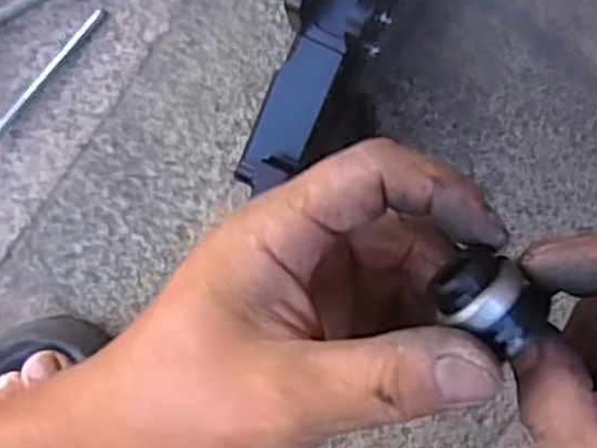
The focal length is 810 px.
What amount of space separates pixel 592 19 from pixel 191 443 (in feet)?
1.123

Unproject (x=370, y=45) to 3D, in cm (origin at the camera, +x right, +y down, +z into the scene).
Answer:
(3.6, -8.6, 39.0)

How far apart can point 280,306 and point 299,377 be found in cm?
2.2

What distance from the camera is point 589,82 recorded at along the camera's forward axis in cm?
44.6

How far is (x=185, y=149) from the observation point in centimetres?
49.8

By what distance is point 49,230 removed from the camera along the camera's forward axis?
1.716 feet

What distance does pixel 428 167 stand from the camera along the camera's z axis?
22.0 centimetres

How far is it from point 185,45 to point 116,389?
303 mm

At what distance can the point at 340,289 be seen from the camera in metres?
0.259

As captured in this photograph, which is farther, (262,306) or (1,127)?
(1,127)

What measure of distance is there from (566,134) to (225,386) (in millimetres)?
308

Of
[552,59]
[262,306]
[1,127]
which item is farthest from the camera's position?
[1,127]

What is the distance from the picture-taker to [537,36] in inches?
17.61

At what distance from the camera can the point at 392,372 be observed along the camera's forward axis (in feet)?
0.680

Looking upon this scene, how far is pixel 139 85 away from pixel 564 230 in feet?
0.861

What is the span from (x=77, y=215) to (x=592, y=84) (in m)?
0.315

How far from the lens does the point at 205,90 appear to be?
493 mm

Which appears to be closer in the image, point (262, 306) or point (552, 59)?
point (262, 306)

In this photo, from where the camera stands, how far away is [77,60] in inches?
19.77

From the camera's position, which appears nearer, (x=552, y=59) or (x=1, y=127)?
(x=552, y=59)

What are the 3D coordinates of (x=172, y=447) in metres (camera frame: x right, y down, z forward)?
(-0.031, 0.058, 0.219)

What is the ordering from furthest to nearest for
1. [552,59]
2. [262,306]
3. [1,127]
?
[1,127], [552,59], [262,306]

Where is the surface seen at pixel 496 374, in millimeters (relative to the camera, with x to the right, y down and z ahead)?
(51, 39, 203)
